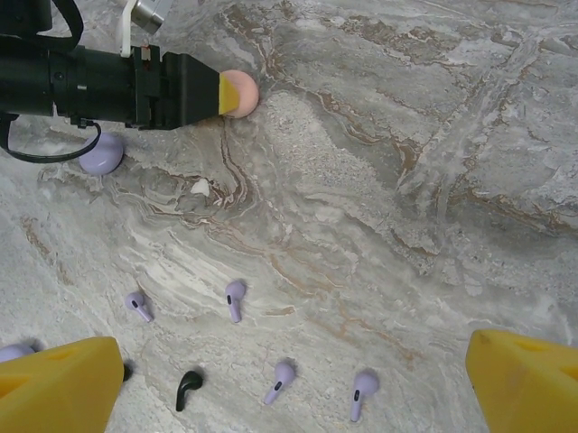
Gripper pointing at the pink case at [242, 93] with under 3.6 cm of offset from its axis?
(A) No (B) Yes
A

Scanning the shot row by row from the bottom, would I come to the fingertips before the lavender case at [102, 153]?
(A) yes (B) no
A

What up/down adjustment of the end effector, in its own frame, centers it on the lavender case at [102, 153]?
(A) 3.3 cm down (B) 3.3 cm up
A

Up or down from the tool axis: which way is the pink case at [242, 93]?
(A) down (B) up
B

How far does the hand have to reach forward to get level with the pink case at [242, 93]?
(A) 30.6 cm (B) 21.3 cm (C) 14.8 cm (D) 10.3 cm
A

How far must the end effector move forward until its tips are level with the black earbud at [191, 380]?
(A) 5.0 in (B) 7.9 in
A

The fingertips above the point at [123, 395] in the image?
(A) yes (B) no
A

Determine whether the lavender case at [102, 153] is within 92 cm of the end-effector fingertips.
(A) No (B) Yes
B

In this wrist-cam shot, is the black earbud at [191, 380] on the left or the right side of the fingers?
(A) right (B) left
B

